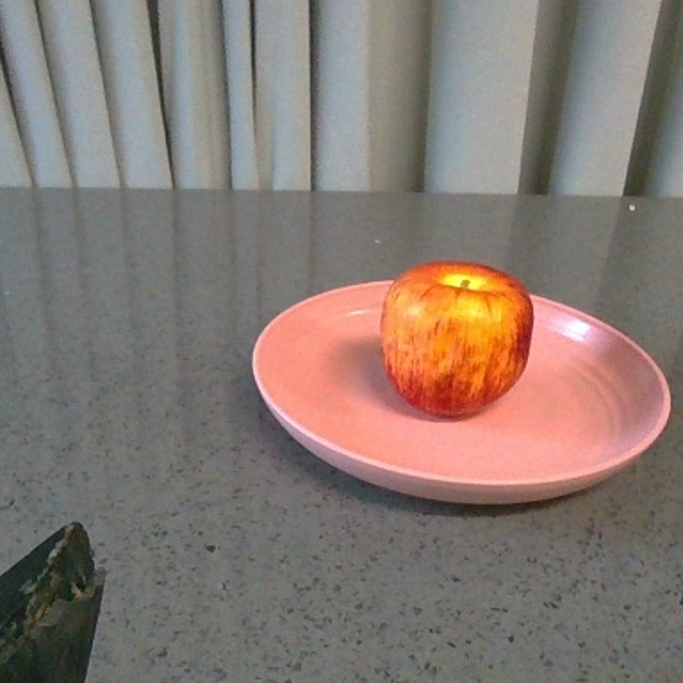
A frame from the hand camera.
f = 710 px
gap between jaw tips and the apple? 8.3 inches
